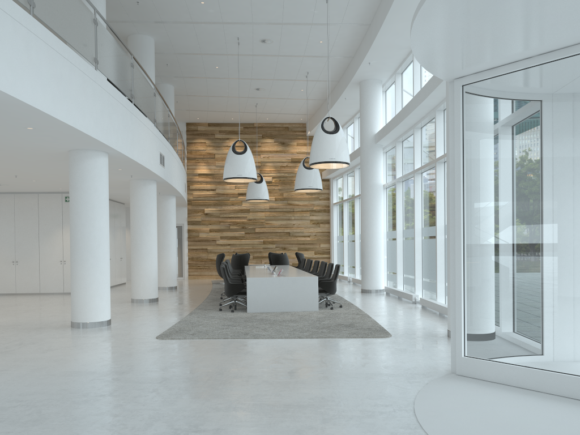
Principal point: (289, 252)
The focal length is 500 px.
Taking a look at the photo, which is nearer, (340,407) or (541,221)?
(340,407)

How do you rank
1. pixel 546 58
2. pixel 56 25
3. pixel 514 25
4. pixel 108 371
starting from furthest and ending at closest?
pixel 56 25
pixel 108 371
pixel 546 58
pixel 514 25

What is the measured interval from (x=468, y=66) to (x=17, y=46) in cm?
495

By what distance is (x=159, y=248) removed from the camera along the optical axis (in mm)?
16362

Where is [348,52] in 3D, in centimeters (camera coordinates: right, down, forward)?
(162, -550, 1386)

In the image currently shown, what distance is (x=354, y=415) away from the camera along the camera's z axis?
4.10m

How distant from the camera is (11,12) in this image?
5.62 m

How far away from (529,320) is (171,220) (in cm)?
1328

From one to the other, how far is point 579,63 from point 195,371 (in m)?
4.82

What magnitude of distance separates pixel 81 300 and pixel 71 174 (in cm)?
220

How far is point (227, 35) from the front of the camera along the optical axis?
1263 centimetres

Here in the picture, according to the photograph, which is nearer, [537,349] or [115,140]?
[537,349]

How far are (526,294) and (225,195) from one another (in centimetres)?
1774

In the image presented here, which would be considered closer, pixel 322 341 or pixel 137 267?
pixel 322 341

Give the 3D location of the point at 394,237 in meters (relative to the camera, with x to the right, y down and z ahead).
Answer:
(3.03, -0.43, 14.57)

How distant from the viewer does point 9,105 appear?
5990mm

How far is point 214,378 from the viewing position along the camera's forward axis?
209 inches

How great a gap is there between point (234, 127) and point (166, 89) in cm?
552

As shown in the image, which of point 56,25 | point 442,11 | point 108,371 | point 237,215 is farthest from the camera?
point 237,215

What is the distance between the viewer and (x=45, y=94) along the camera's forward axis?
631cm

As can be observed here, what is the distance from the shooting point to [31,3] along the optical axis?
6.09 metres

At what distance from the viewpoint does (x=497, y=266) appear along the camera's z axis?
501 cm

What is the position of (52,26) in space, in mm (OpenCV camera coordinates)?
(-3125, -2979, 6623)
